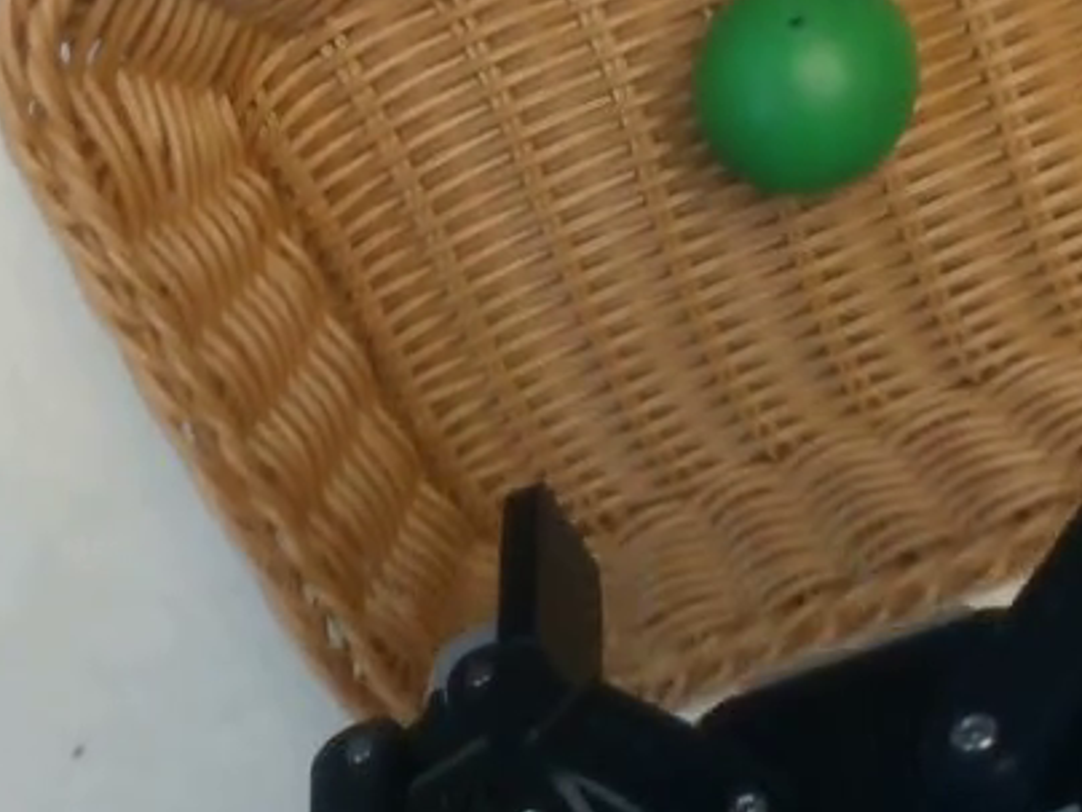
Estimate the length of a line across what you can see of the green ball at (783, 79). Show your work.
True size ≈ 4.6 cm
Edge pixels: (692, 79), (914, 79)
Size in the image = 914 − 692 = 222 px
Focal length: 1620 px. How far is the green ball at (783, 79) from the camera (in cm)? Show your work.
Distance from the camera = focal length × true size / size in the image = 1620 × 4.6 / 222 = 33.6 cm
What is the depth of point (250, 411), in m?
0.333
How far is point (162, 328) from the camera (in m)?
0.316
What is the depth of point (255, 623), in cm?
42.4
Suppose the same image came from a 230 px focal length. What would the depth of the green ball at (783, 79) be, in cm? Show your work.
Distance from the camera = focal length × true size / size in the image = 230 × 4.6 / 222 = 4.8 cm
